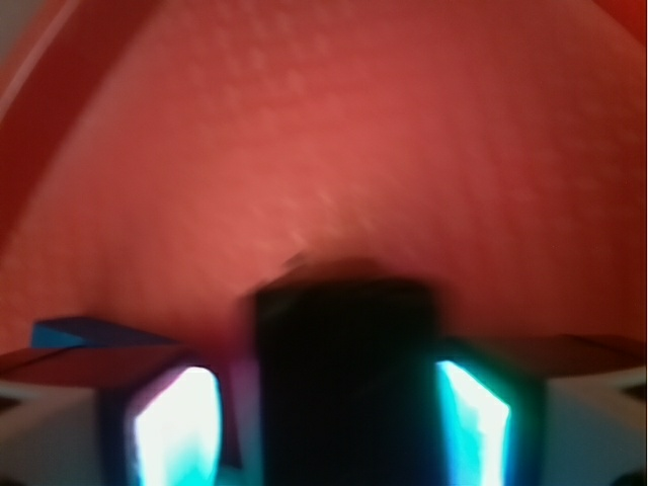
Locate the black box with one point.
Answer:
(346,385)

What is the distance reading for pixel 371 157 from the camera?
79 millimetres

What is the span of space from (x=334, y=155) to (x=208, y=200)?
0.03 meters

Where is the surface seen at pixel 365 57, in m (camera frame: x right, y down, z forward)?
(0.014, -0.047, 0.080)

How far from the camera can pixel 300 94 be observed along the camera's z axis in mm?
81

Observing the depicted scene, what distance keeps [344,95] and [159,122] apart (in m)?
0.05

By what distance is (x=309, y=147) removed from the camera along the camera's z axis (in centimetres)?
8.1

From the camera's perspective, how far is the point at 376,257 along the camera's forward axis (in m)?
0.08

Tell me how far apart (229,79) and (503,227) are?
0.08 metres

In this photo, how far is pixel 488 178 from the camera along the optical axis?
7.6 centimetres

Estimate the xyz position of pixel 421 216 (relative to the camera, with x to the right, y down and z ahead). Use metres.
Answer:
(0.027, -0.007, 0.078)

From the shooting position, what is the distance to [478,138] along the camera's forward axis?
77 millimetres

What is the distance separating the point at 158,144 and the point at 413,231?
67 millimetres

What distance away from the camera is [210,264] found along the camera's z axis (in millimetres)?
82

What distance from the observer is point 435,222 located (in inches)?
3.04
